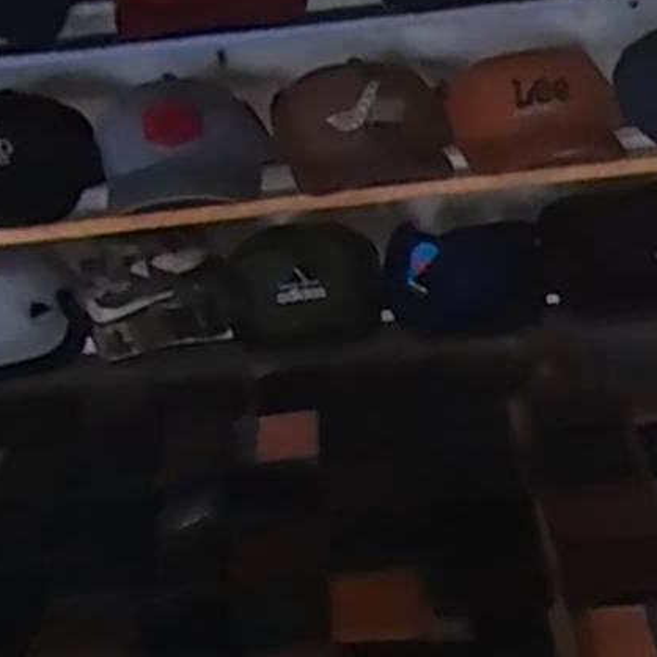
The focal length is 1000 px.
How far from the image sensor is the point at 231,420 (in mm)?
1426

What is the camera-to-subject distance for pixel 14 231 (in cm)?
107.3

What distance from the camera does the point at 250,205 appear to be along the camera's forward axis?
1.06 metres

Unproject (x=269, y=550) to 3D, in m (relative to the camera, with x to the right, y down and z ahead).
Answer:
(-0.070, 0.266, 1.184)

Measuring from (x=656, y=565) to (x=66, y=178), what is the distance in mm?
801

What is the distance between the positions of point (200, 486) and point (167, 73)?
503mm

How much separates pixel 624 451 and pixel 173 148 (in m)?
0.66

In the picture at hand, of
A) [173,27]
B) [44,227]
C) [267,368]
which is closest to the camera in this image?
[173,27]

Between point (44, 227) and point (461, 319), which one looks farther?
point (461, 319)

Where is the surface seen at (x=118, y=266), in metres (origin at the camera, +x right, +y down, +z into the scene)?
(-0.249, -0.073, 1.208)

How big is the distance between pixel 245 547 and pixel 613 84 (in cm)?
68.4

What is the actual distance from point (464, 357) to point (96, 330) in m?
0.47

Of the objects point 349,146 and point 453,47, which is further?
point 453,47

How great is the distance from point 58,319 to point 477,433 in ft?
1.78

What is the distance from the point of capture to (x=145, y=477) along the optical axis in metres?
1.28

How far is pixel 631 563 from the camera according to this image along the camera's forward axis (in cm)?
111.9

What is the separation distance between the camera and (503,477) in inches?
48.66

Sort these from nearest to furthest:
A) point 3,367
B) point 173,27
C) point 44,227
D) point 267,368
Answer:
point 173,27, point 44,227, point 3,367, point 267,368

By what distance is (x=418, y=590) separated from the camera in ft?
3.68

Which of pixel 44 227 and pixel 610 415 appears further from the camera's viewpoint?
pixel 610 415

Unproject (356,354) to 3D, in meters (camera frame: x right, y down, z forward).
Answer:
(0.038, 0.036, 1.376)

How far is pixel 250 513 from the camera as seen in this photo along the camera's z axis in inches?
48.29

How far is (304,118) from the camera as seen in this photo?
43.68 inches
